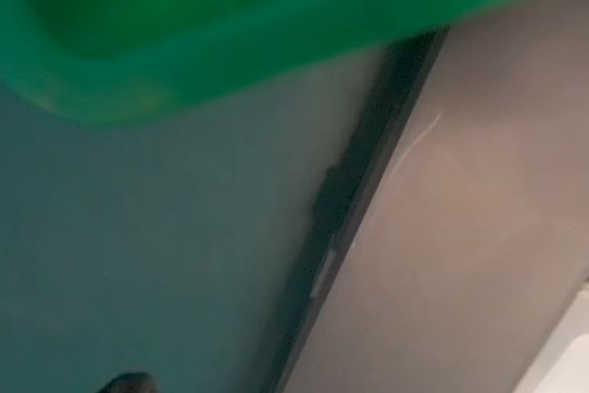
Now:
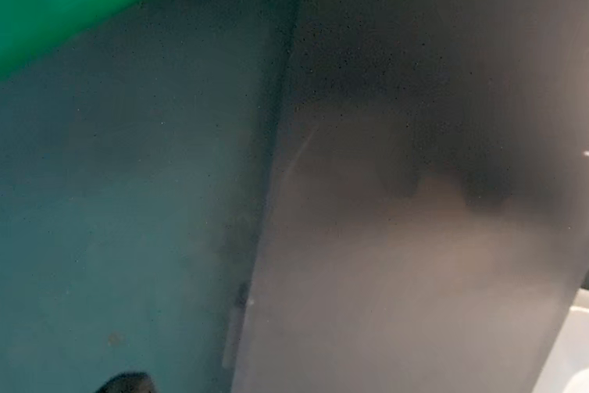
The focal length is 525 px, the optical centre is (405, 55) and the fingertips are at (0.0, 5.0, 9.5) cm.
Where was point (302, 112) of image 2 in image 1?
[430, 108]
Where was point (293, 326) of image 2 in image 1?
[379, 268]
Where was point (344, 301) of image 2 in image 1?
[421, 255]
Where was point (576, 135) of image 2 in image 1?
out of view
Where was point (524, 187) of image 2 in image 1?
[567, 190]
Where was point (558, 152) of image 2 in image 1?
out of view
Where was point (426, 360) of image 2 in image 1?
[470, 310]
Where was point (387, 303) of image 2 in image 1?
[452, 262]
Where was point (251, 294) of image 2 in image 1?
[355, 239]
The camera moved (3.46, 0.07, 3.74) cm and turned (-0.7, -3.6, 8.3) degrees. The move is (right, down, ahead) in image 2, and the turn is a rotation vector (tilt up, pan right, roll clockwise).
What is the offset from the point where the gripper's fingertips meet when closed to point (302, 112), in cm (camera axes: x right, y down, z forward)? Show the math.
Same point in image 1: (430, 108)
Lens distortion: small
Without the rotation = (430, 108) rotated by (0.7, 3.6, -8.3) degrees = (470, 95)
Parallax in x = 470 − 302 = 168 px
Pixels from centre = 470 − 405 = 65 px
Depth = (focal length × move right − pixels from centre × move ahead) ÷ parallax = (525 × 3.46 − 65 × 3.74) ÷ 168 = (1816.5 − 243.1) ÷ 168 = 1573.4 ÷ 168 = 9.4 cm
Right of the camera = (x − centre x) × depth ÷ focal length = (302 − 405) × 9.4 ÷ 525 = -1.8 cm
Down from the camera = (y − centre y) × depth ÷ focal length = (112 − 55) × 9.4 ÷ 525 = 1.0 cm
From the fingertips = (right, down, depth) − fingertips = (-1.8, 1.0, 9.4) − (0.0, 5.0, 9.5) = (-1.8, -4.0, -0.1) cm
Is that point where the fingertips would close? no
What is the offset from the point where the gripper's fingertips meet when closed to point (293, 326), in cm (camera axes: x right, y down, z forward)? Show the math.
Same point in image 1: (379, 268)
Lens distortion: small
Without the rotation = (379, 268) rotated by (0.7, 3.6, -8.3) degrees = (442, 260)
Parallax in x = 442 − 293 = 149 px
Pixels from centre = 442 − 405 = 37 px
Depth = (focal length × move right − pixels from centre × move ahead) ÷ parallax = (525 × 3.46 − 37 × 3.74) ÷ 149 = (1816.5 − 138.38) ÷ 149 = 1678.12 ÷ 149 = 11.3 cm
Right of the camera ≈ -2.4 cm
Down from the camera ≈ 5.4 cm
From the fingertips = (right, down, depth) − fingertips = (-2.4, 5.4, 11.3) − (0.0, 5.0, 9.5) = (-2.4, 0.4, 1.8) cm
Is that point where the fingertips would close? maybe
